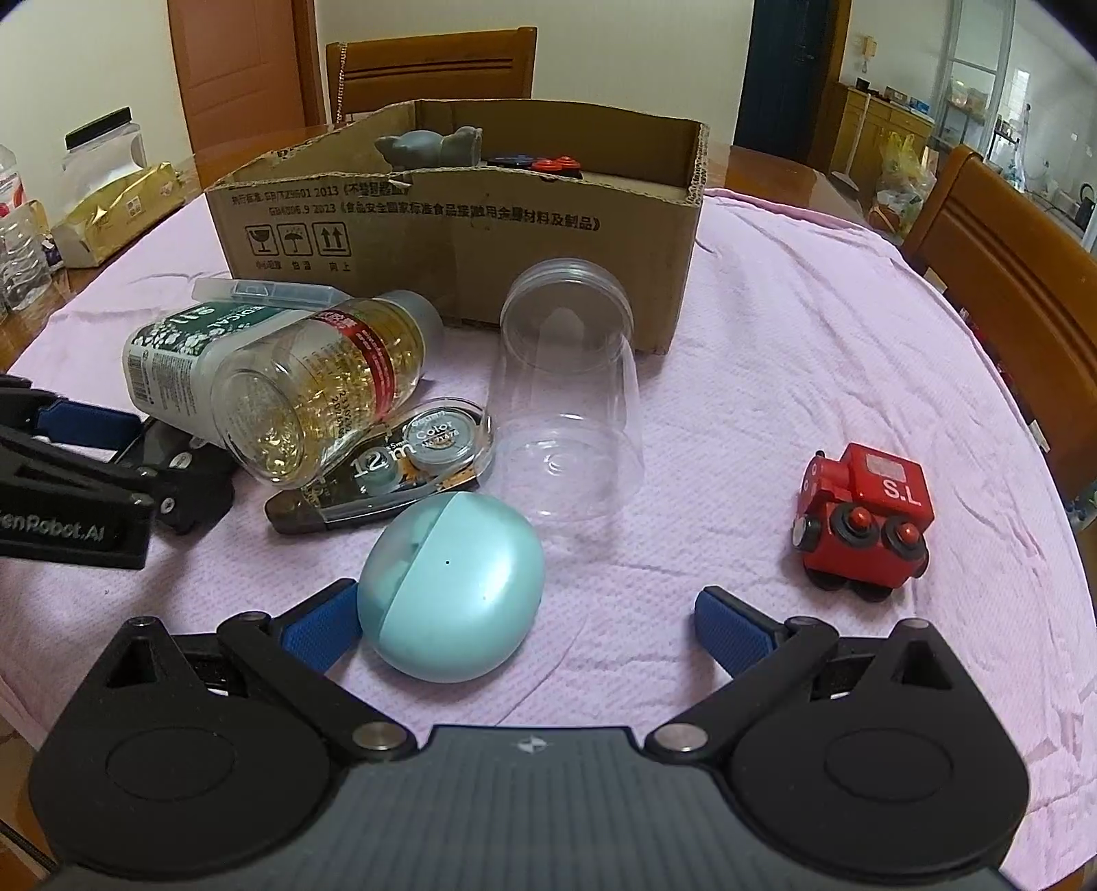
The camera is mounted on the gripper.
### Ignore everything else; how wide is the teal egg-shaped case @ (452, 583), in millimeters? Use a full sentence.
To fit around the teal egg-shaped case @ (452, 583), the fingers should spread 46 millimeters.

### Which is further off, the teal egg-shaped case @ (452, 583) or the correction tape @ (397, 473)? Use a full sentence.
Comparing the correction tape @ (397, 473) and the teal egg-shaped case @ (452, 583), the more distant object is the correction tape.

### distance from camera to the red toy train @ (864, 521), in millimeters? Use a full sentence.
Looking through the camera, the red toy train @ (864, 521) is about 136 millimeters away.

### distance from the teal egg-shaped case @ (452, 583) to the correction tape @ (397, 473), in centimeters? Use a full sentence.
The distance from the teal egg-shaped case @ (452, 583) to the correction tape @ (397, 473) is 5.9 centimeters.

